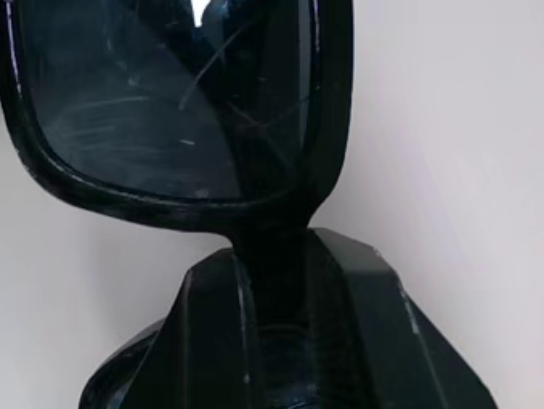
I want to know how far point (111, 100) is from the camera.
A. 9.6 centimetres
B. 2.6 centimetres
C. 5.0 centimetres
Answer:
A. 9.6 centimetres
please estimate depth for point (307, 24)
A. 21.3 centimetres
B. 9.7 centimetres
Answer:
B. 9.7 centimetres
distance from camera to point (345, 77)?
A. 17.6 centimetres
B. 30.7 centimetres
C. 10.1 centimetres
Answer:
C. 10.1 centimetres
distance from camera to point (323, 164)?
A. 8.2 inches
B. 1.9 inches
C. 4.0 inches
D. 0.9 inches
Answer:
C. 4.0 inches
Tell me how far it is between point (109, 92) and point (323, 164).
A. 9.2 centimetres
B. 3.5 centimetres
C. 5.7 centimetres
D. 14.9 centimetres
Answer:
B. 3.5 centimetres
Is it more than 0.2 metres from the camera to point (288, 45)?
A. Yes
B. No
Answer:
B. No
